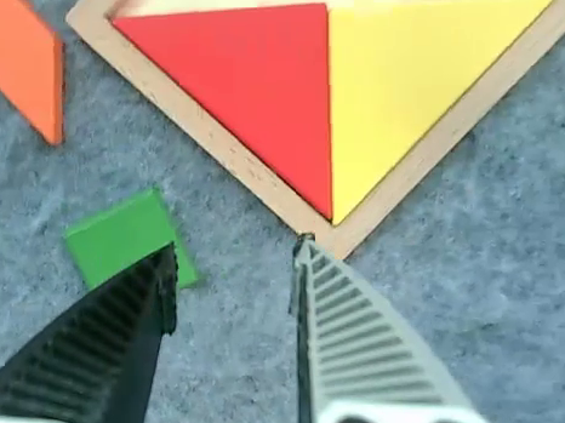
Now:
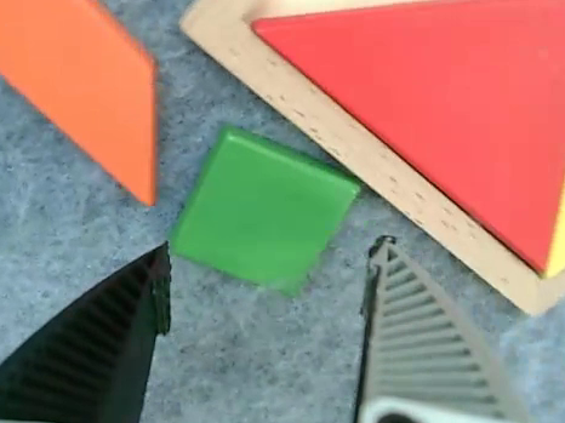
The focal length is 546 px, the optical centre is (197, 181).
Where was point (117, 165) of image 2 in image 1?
[30, 108]
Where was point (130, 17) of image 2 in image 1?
[48, 13]
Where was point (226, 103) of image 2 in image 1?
[113, 73]
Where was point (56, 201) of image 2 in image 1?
out of view
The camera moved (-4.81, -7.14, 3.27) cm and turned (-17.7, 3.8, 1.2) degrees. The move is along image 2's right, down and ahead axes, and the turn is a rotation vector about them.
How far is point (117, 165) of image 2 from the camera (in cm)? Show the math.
In image 1: (30, 108)
Lens distortion: small
Without the rotation = (30, 108) rotated by (17.7, -3.8, -1.2) degrees = (-33, -77)
Parallax in y = -77 - 165 = -242 px
Pixels from centre = -77 - 181 = -258 px
Depth = (focal length * move down - pixels from centre * move ahead) / parallax = (546 * (-7.14) - (-258) * 3.27) / (-242) = (-3898.44 - (-843.66)) / (-242) = -3054.78 / (-242) = 12.6 cm
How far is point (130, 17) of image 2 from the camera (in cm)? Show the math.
In image 1: (48, 13)
Lens distortion: small
Without the rotation = (48, 13) rotated by (17.7, -3.8, -1.2) degrees = (-27, -201)
Parallax in y = -201 - 17 = -218 px
Pixels from centre = -201 - 181 = -382 px
Depth = (focal length * move down - pixels from centre * move ahead) / parallax = (546 * (-7.14) - (-382) * 3.27) / (-218) = (-3898.44 - (-1249.14)) / (-218) = -2649.3 / (-218) = 12.2 cm
